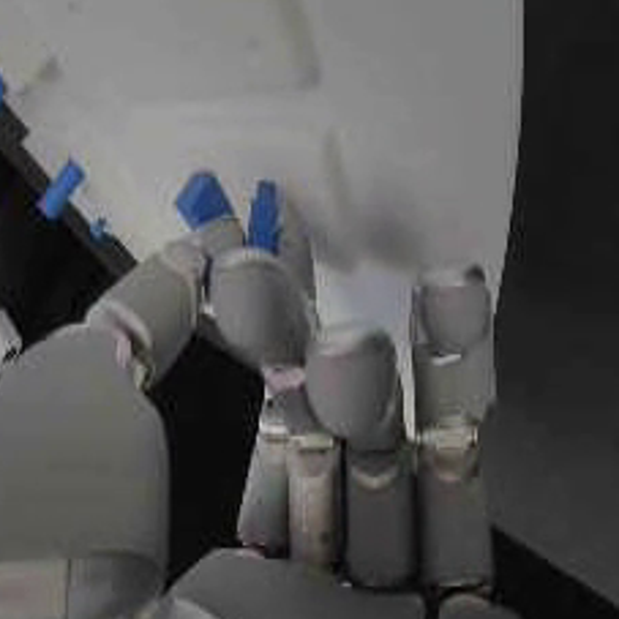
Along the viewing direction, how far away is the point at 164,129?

0.148 metres

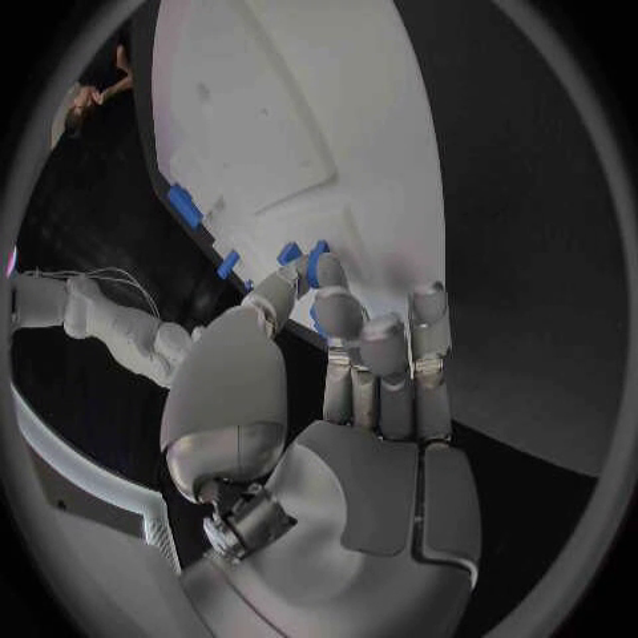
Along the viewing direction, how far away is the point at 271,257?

0.209 metres

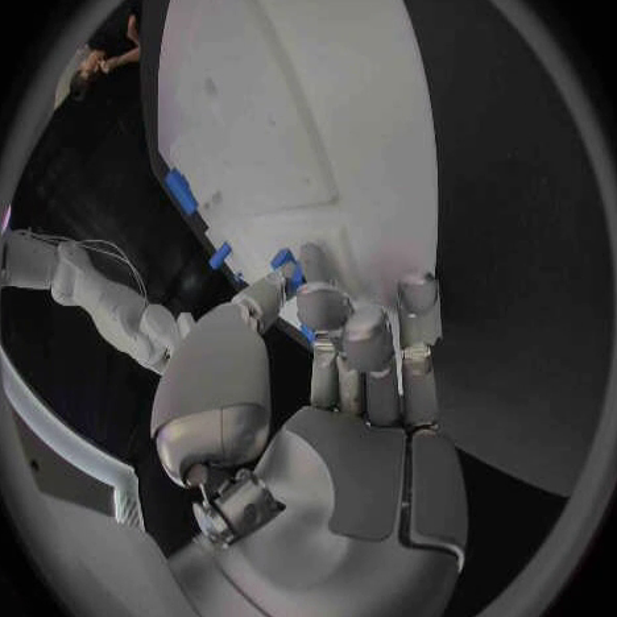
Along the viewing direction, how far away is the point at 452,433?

0.220 metres

